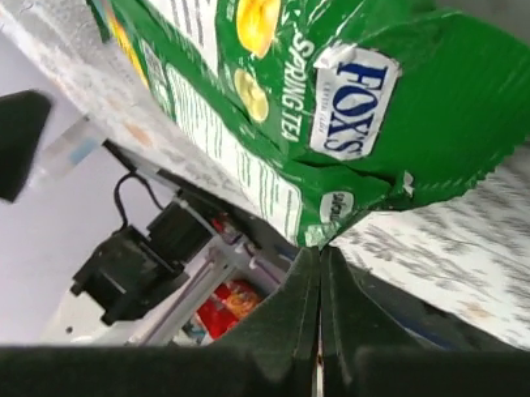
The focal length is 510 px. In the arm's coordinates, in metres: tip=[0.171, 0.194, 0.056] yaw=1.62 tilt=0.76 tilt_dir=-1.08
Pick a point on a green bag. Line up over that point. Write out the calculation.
Green bag: pixel (295, 52)
Spot straight below the gripper: (414, 152)
Error right in the picture: about -0.016 m
Error up in the picture: about 0.068 m
Picture right, in the arm's axes = (cos(yaw), sin(yaw)) = (cos(1.62), sin(1.62)) = (-0.049, 0.999)
Picture up, in the arm's axes = (-sin(yaw), cos(yaw)) = (-0.999, -0.049)
Move = error right * picture right + error up * picture up = -0.016 * (-0.049, 0.999) + 0.068 * (-0.999, -0.049) = (-0.067, -0.019) m
New position = tip + move = (0.171, 0.194) + (-0.067, -0.019) = (0.104, 0.175) m
Length of the move = sqrt((-0.067)^2 + (-0.019)^2) = 0.070 m
Lined up to begin with (within 0.02 m)? 0.070 >= 0.02, so no
